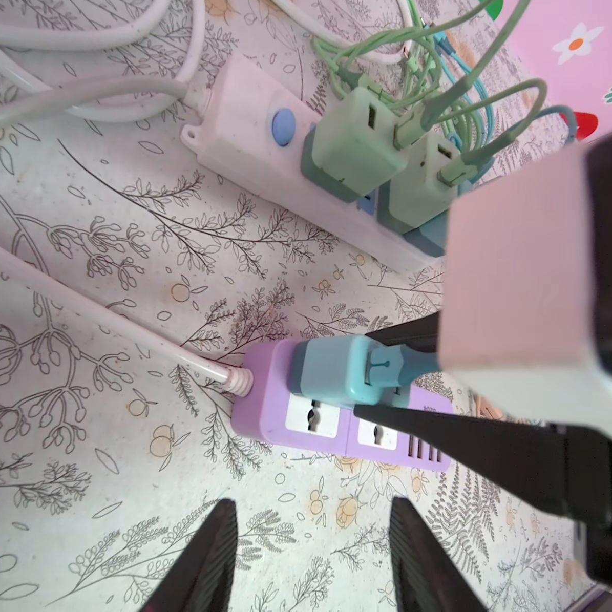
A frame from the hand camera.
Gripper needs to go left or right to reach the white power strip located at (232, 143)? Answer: left
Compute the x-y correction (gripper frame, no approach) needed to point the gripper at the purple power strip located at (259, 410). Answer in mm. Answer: left: 27, down: 22
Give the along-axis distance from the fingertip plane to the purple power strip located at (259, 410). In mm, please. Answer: 64
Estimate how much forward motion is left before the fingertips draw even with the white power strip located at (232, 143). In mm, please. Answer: 124
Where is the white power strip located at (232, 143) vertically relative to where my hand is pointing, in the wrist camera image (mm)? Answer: up: 83
